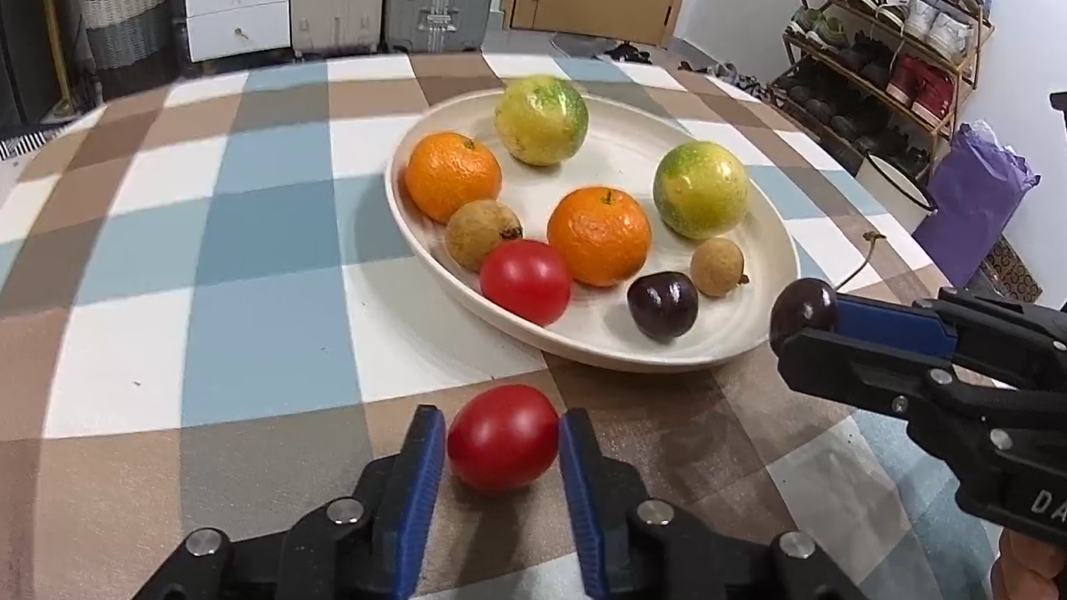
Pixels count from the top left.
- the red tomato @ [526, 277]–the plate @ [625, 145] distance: 8in
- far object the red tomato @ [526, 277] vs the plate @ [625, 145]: the plate
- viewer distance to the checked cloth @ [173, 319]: 8in
